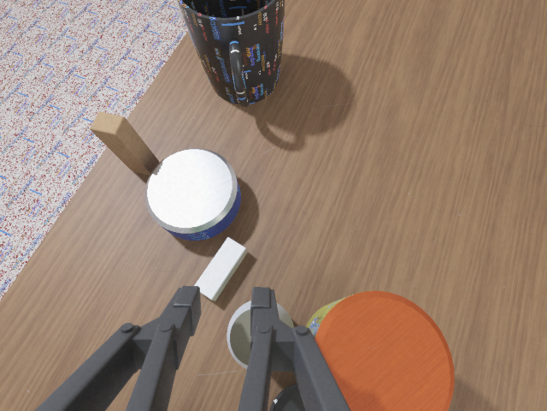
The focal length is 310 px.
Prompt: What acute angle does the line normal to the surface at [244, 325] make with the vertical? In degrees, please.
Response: 0 degrees.

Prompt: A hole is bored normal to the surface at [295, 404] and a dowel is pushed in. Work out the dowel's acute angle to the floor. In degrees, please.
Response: 90 degrees.

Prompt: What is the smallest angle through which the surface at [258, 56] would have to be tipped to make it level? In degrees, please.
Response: 87 degrees.

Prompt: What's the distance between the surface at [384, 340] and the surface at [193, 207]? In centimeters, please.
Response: 18 cm.

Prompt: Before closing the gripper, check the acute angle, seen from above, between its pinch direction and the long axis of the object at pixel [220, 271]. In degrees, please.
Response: 59 degrees.

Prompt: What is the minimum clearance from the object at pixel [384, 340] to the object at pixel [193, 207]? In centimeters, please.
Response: 11 cm.

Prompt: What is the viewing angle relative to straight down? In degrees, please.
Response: 20 degrees.

